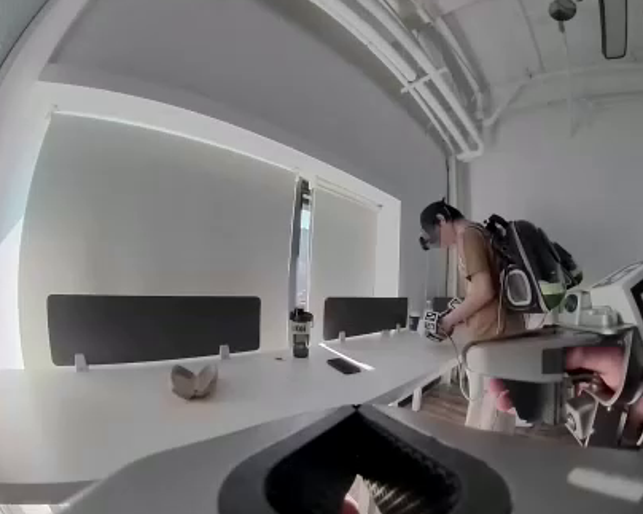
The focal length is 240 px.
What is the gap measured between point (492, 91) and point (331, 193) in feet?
9.965

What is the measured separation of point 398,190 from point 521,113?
258.2 centimetres

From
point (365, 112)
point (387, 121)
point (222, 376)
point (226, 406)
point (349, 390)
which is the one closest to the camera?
point (226, 406)

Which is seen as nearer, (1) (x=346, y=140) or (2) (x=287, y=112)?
(2) (x=287, y=112)

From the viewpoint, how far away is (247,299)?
1002mm

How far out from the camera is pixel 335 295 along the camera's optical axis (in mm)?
1615

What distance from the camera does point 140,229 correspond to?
36.69 inches

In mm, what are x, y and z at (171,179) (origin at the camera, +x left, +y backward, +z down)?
(683, -1027, -363)

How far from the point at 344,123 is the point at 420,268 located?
136.8 cm

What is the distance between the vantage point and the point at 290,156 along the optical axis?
1.354m

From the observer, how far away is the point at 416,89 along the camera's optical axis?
1.949 metres

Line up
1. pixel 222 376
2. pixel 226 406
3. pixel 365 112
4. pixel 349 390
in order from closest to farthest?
pixel 226 406 < pixel 349 390 < pixel 222 376 < pixel 365 112

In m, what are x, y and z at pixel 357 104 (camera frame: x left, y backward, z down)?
(-0.241, -1.735, -1.196)

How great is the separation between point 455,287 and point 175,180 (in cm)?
266.8

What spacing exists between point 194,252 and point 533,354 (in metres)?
1.202

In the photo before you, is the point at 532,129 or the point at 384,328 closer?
the point at 384,328

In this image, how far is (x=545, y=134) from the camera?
2.200 metres

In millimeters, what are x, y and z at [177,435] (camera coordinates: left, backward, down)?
(309, -383, 345)

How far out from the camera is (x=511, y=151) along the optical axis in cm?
249.3

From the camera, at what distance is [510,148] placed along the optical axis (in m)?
2.515

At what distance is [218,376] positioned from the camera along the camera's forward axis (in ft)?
2.374

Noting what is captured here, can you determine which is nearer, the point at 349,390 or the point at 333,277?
the point at 349,390

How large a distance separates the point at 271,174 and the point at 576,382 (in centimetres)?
146.4
